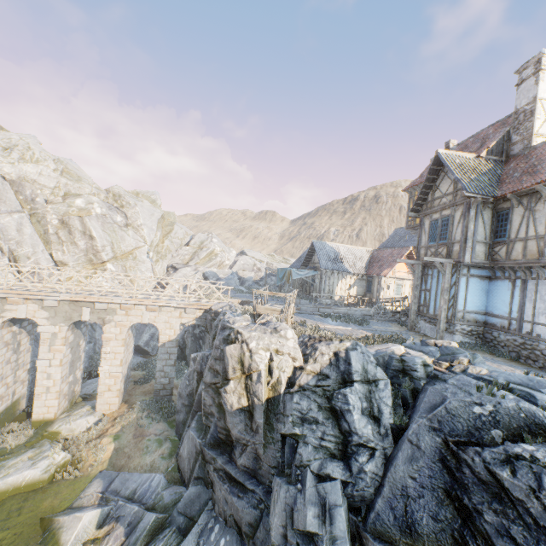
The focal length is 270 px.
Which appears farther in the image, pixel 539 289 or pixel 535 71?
pixel 535 71

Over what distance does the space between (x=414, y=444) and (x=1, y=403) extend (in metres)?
20.7

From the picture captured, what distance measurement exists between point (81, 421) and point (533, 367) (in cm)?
2151

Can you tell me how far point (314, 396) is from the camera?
8.38 m

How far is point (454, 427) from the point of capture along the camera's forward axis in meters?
6.64

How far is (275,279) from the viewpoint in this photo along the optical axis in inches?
1556

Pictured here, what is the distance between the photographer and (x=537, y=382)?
24.4 feet

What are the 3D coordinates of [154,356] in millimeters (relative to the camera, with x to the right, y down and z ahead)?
(-11652, 8203, 26922)

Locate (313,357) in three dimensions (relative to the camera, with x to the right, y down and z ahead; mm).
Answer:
(1365, 2830, 9195)

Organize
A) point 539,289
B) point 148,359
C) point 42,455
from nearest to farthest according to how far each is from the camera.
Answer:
point 539,289 → point 42,455 → point 148,359

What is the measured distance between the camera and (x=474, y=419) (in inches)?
258

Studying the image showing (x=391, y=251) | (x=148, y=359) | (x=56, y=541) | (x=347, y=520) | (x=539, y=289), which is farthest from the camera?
(x=391, y=251)

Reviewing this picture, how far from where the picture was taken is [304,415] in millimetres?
8062

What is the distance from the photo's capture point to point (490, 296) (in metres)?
13.2

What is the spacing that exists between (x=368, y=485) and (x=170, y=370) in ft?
43.9

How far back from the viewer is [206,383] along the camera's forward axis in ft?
37.2

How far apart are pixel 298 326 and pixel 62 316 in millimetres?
13041

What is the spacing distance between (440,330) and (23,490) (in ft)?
62.8

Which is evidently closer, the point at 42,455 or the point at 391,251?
the point at 42,455

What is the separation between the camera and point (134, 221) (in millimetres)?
34750

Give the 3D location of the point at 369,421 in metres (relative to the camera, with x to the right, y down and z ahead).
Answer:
(2.77, 4.26, 7.81)

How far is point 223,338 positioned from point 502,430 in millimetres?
8659
